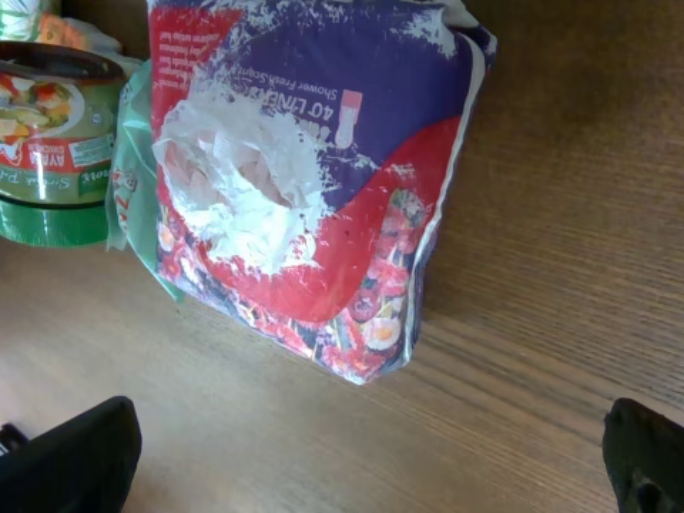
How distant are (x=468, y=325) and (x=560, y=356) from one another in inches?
1.48

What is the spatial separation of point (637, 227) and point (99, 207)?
236 mm

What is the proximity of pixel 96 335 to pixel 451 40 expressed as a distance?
0.387 metres

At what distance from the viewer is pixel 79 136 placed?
0.698 feet

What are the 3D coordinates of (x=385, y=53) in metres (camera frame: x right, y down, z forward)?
(0.012, -0.057, 0.128)

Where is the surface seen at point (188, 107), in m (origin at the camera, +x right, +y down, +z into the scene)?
(-0.053, -0.052, 0.165)

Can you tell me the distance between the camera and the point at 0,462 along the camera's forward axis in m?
0.071

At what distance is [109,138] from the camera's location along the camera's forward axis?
0.222 m

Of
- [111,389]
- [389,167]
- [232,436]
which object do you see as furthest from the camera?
[111,389]

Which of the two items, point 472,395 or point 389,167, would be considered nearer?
point 389,167

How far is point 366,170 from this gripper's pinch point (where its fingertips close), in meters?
0.073

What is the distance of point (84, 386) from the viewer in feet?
1.450

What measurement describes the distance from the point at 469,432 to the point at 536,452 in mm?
29

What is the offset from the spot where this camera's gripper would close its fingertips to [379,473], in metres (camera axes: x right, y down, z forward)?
(0.015, 0.080, 0.148)

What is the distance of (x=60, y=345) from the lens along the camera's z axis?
1.483 ft

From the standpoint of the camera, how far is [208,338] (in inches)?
11.99

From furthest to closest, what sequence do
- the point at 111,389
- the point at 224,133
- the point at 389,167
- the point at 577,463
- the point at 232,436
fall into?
the point at 111,389 → the point at 232,436 → the point at 577,463 → the point at 224,133 → the point at 389,167

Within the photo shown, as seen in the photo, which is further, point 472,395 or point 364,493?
point 364,493

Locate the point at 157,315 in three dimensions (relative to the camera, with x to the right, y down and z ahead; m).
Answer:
(-0.130, 0.042, 0.334)

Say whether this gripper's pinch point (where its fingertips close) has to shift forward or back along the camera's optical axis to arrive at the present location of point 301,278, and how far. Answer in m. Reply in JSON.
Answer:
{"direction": "forward", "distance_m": 0.065}

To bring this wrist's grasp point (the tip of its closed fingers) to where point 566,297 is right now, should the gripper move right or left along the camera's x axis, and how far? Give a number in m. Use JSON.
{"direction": "right", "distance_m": 0.077}

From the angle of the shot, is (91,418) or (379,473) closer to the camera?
(91,418)

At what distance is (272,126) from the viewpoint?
14.5 centimetres

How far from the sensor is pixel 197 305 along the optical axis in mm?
303

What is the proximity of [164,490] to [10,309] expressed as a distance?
27.1 centimetres

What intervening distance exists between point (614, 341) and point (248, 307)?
13.6 cm

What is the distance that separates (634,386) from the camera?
0.158m
